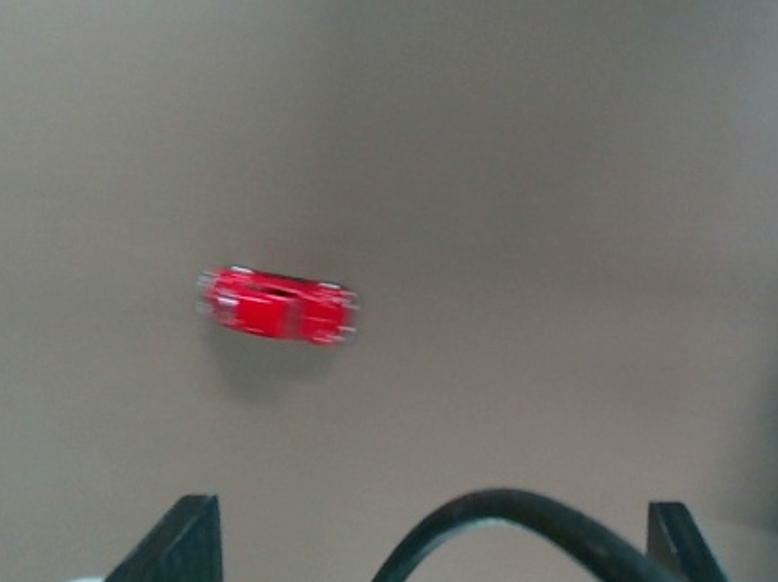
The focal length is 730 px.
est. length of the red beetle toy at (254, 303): 113 millimetres
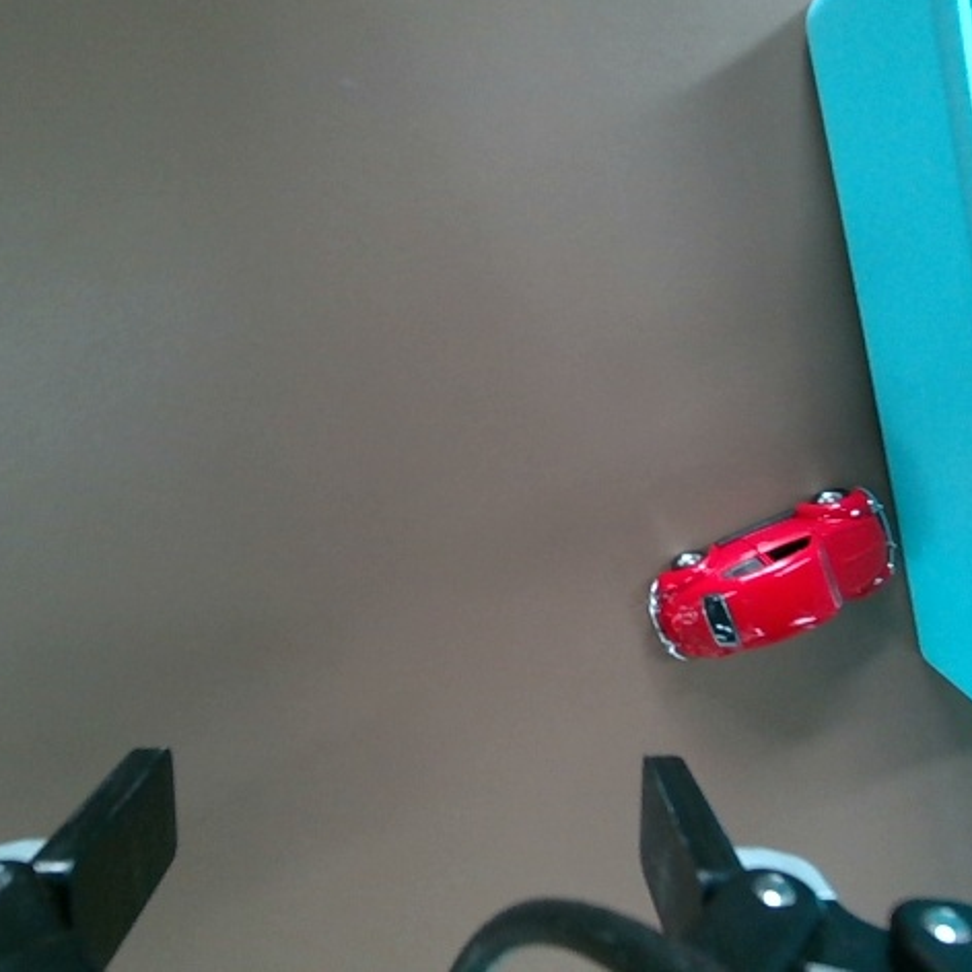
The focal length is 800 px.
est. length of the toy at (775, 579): 89 millimetres
